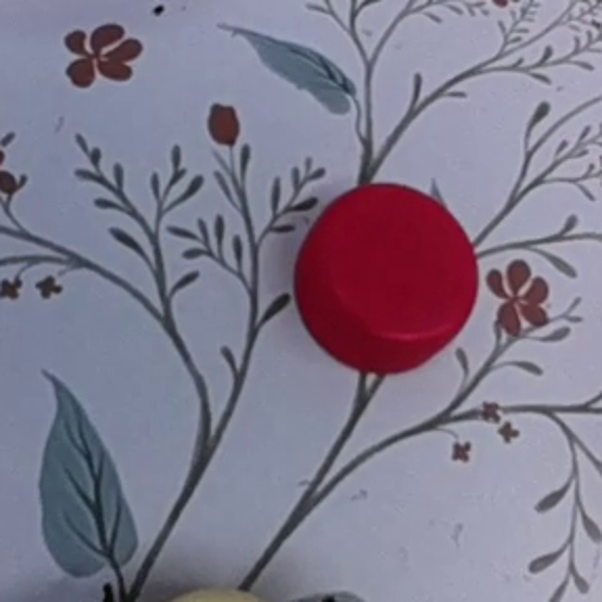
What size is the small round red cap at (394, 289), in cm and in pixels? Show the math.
Actual size ≈ 3.0 cm
Endpoints: (322, 217), (448, 342)
Size in pixels = √((448 − 322)² + (342 − 217)²) = 177 px
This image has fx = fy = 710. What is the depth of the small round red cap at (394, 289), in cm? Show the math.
Distance = focal length × actual size / size in pixels = 710 × 3.0 / 177 = 12.0 cm
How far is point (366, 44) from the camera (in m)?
0.15
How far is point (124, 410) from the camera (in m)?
0.11
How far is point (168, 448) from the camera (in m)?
0.11
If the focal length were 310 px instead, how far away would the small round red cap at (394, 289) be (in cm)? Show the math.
Distance = focal length × actual size / size in pixels = 310 × 3.0 / 177 = 5.3 cm
